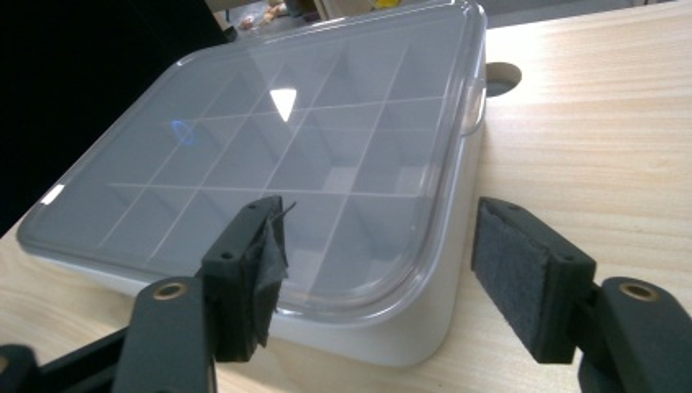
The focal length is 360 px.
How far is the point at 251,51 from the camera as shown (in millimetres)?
350

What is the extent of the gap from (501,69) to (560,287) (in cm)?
30.3

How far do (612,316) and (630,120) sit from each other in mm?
240

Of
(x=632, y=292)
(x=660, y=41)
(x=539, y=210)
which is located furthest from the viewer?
(x=660, y=41)

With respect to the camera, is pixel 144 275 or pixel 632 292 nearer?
pixel 632 292

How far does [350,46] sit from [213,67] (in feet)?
0.513

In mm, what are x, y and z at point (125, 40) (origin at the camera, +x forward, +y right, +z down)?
(964, -604, -428)

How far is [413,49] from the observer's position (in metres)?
0.256

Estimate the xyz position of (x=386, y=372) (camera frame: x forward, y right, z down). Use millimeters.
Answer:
(196, 23, 97)

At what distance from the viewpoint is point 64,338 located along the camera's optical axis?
0.994 feet

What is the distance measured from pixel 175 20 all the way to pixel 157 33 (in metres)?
0.078

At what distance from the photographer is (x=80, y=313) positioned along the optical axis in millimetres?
314

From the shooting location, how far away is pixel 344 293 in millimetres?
140

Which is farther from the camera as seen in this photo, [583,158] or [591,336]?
[583,158]

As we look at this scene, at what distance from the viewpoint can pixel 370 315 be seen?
0.446 ft

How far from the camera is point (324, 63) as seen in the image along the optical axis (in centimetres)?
29.0

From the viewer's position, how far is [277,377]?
0.709 ft

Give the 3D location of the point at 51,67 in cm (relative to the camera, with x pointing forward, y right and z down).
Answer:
(84.0, -70.0, -30.6)

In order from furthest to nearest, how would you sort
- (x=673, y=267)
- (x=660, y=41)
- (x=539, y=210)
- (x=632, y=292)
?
1. (x=660, y=41)
2. (x=539, y=210)
3. (x=673, y=267)
4. (x=632, y=292)

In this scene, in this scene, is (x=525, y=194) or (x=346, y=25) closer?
(x=525, y=194)

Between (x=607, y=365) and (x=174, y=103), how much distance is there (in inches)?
14.55

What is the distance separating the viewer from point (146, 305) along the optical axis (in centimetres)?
6.1

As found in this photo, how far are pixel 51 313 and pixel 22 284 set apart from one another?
0.279 feet
